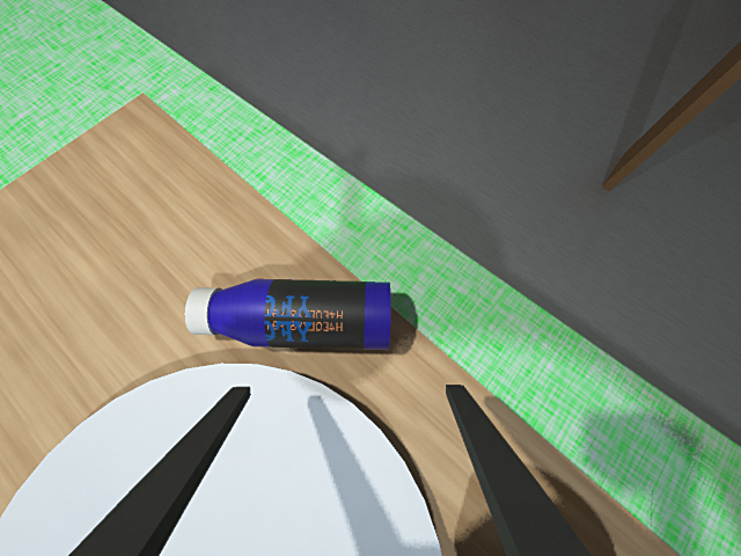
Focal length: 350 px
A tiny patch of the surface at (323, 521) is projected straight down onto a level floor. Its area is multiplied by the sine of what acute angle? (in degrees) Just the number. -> 89
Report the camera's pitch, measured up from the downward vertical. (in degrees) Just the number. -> 19
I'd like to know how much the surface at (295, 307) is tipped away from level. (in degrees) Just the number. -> 4
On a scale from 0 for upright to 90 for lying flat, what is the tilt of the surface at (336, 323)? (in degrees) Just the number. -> 62
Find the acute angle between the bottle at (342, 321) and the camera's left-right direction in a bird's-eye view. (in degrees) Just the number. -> 1
